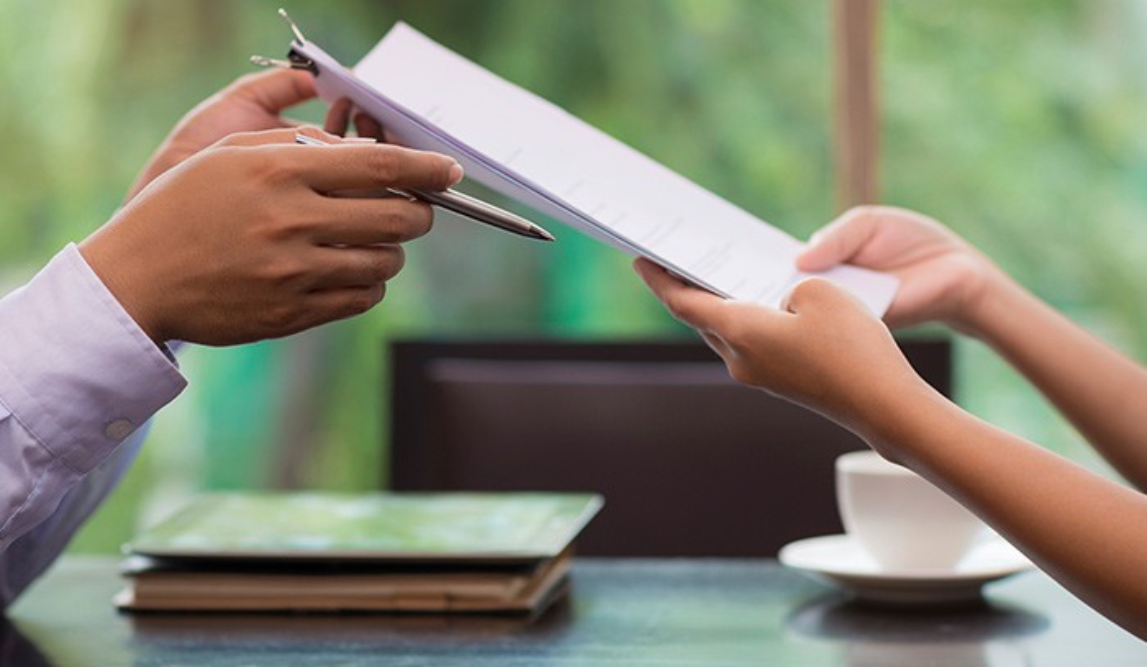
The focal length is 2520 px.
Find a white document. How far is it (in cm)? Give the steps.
Position in the image: (575, 171)
Endpoints: (295, 48), (880, 313)
Apparent size = sqrt((880 - 295)^2 + (313 - 48)^2) = 642 px
True size ≈ 34.0 cm
Depth = focal length * true size / apparent size = 2520 * 34.0 / 642 = 133.5 cm
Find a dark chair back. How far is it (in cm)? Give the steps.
Position in the image: (626, 438)
Endpoints: (395, 408), (946, 394)
Apparent size = sqrt((946 - 395)^2 + (408 - 394)^2) = 551 px
True size ≈ 37.9 cm
Depth = focal length * true size / apparent size = 2520 * 37.9 / 551 = 173.3 cm
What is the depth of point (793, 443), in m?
1.714
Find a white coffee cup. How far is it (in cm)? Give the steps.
Position in the image: (902, 515)
Endpoints: (836, 474), (964, 556)
Apparent size = sqrt((964 - 836)^2 + (556 - 474)^2) = 152 px
True size ≈ 8.1 cm
Depth = focal length * true size / apparent size = 2520 * 8.1 / 152 = 134.3 cm
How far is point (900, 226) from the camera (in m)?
1.472
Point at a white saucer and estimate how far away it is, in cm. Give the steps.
Position in the image: (903, 584)
Endpoints: (779, 558), (1031, 567)
Apparent size = sqrt((1031 - 779)^2 + (567 - 558)^2) = 252 px
True size ≈ 13.4 cm
Depth = focal length * true size / apparent size = 2520 * 13.4 / 252 = 134.0 cm
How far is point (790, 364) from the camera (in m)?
1.200
